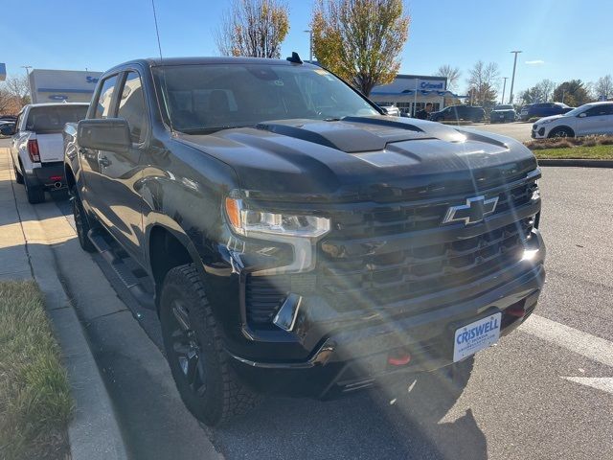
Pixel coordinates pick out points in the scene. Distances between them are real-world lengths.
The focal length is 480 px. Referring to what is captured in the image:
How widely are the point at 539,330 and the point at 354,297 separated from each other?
228 cm

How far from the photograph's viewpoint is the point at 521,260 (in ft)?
8.60

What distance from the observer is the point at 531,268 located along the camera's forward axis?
2.63m

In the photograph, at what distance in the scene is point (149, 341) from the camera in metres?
3.65

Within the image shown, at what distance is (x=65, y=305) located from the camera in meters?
4.03

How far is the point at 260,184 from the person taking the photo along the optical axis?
78.1 inches

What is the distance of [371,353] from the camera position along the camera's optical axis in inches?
78.8

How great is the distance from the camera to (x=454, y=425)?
262cm

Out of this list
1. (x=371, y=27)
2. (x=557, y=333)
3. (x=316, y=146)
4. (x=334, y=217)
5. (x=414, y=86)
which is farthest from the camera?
(x=414, y=86)

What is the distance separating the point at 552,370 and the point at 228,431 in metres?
2.05

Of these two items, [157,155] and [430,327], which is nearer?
[430,327]

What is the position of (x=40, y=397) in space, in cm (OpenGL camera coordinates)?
(-138, -87, -252)

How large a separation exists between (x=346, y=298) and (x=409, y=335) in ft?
1.10

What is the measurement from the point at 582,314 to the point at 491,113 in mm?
43210

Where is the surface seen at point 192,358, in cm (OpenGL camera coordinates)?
(-61, -69, -258)

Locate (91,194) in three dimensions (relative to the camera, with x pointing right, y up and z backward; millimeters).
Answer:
(-2031, 339, -4574)

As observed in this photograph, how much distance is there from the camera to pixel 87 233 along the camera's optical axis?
211 inches

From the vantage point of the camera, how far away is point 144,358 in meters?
3.42

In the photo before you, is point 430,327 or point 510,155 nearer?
point 430,327

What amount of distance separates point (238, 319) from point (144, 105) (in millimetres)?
1813

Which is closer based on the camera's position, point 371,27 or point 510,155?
point 510,155

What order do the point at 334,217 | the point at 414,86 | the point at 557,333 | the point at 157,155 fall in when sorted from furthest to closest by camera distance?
the point at 414,86 → the point at 557,333 → the point at 157,155 → the point at 334,217

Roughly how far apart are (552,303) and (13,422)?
12.7ft
